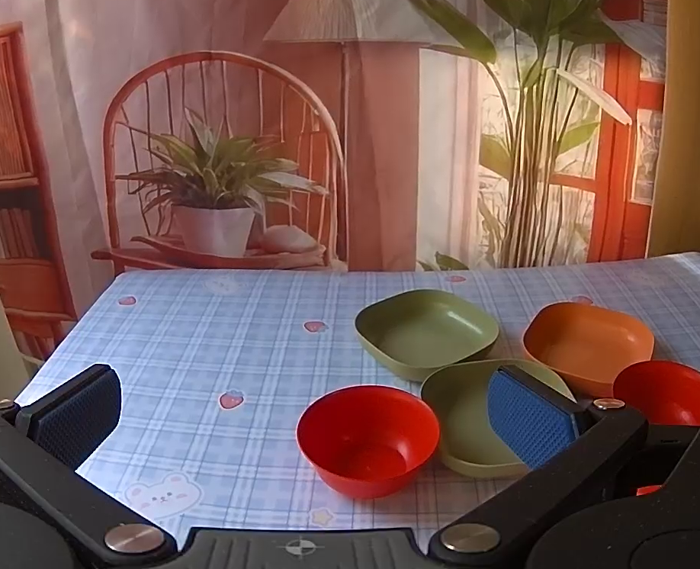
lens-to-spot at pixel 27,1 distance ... 0.76 m
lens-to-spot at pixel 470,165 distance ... 0.84 m
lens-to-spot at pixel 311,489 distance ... 0.47 m
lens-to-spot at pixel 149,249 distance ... 0.97 m
